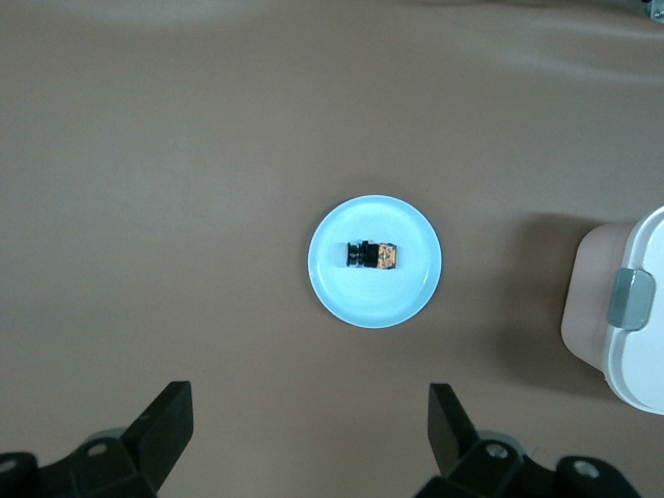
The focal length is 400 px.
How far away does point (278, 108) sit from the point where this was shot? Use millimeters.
~566 millimeters

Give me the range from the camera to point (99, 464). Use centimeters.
~9.9 centimeters

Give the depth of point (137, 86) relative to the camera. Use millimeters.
~561 millimeters

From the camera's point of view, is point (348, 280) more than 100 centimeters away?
No

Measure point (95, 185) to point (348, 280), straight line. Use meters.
~0.383 meters

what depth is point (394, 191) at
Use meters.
~0.575 meters

